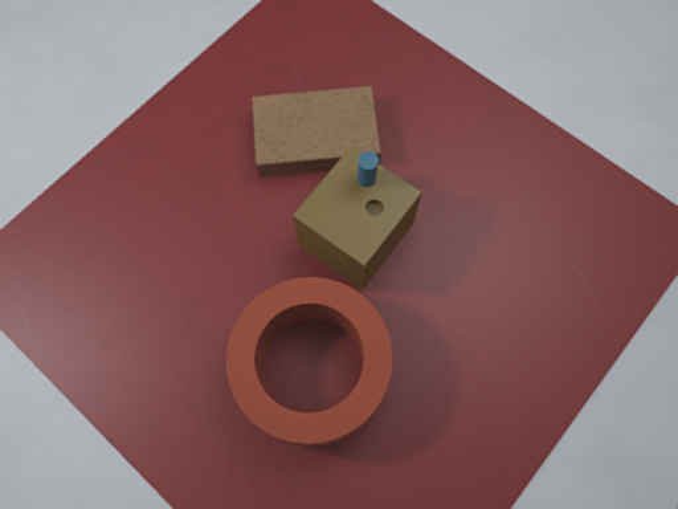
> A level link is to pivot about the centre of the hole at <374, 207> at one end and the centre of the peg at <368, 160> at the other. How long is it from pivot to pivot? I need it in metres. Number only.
0.024
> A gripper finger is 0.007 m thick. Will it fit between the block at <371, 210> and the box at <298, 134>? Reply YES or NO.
YES
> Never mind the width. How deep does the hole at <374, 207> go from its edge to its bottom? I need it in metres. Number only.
0.007
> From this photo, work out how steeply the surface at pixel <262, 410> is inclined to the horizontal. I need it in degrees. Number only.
0
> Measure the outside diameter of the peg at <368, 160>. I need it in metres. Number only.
0.014
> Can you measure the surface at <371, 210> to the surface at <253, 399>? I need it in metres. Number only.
0.159
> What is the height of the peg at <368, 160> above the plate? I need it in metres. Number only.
0.028
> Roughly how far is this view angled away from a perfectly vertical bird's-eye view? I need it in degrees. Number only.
20
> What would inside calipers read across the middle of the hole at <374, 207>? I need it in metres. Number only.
0.013
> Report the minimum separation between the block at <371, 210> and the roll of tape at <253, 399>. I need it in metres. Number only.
0.015
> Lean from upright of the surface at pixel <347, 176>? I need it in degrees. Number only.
90
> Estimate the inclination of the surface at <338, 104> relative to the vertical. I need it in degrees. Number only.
90
